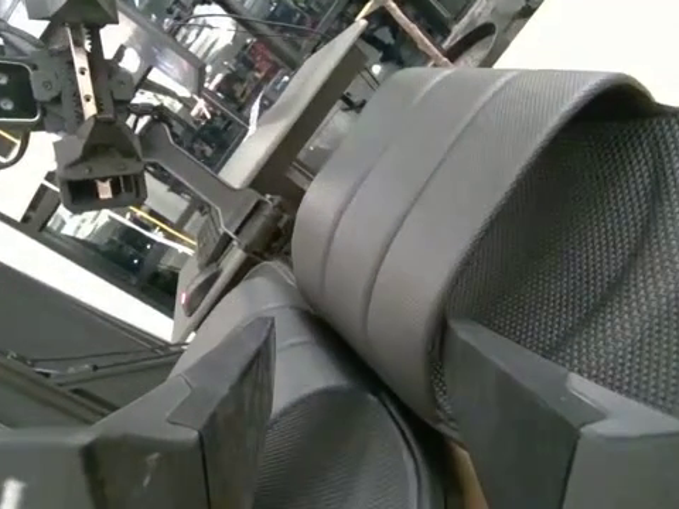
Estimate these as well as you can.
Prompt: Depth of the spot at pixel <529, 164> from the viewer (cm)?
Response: 10.5 cm, roughly.

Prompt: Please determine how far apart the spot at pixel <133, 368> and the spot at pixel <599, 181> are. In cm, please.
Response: Close to 65.9 cm.

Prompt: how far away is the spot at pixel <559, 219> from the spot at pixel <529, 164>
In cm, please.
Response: Roughly 1.9 cm.

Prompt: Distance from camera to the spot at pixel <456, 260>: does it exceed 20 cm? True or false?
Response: false

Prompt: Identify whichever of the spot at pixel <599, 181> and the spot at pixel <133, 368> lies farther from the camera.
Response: The spot at pixel <133, 368> is the farther one.

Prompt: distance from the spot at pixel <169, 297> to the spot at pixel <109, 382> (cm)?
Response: It comes to 336.1 cm.

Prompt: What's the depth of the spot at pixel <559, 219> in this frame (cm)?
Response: It's 11.4 cm away.

